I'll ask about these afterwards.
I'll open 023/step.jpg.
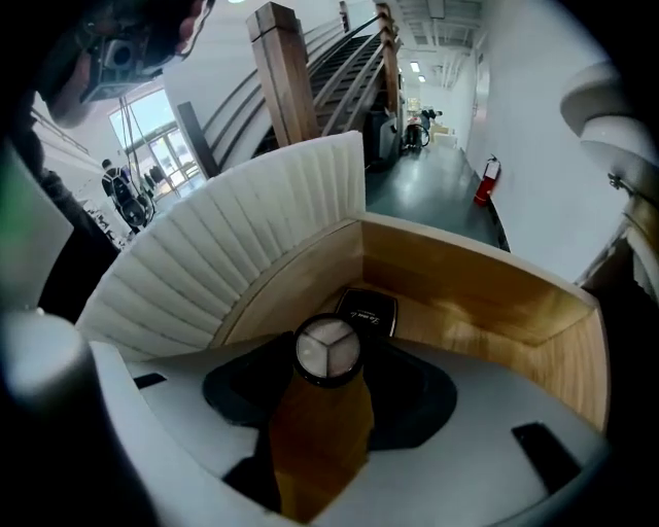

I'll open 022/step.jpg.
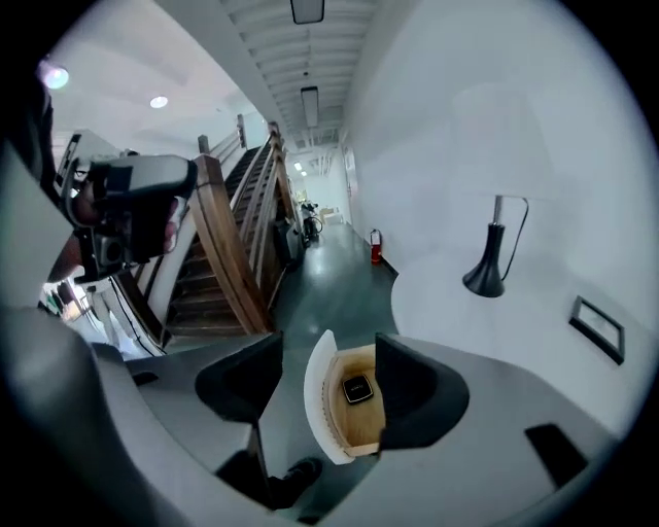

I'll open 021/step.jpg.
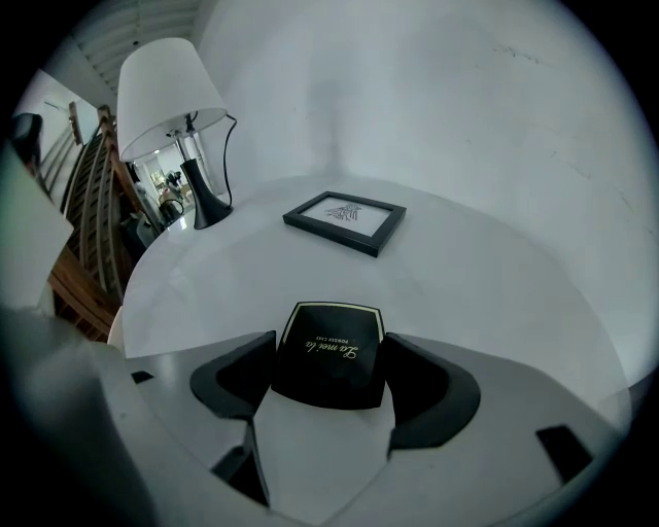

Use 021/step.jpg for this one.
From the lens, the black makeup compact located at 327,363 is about 8.9 cm away.
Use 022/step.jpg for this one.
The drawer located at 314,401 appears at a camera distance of 19.7 cm.
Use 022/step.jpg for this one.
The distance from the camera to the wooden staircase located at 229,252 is 73.1 cm.
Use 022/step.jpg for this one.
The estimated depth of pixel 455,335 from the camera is 18.6 cm.
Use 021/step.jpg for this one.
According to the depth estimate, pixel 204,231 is 26.3 cm from the camera.
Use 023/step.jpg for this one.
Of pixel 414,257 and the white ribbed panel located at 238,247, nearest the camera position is the white ribbed panel located at 238,247.
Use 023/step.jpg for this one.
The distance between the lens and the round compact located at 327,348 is 9.1 cm.
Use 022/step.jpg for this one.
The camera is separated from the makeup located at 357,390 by 31.3 cm.
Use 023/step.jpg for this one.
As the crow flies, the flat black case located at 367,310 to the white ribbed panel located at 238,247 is 14.1 cm.
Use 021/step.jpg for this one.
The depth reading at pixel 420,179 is 28.9 cm.
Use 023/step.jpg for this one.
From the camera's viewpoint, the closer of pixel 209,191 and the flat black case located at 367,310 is pixel 209,191.
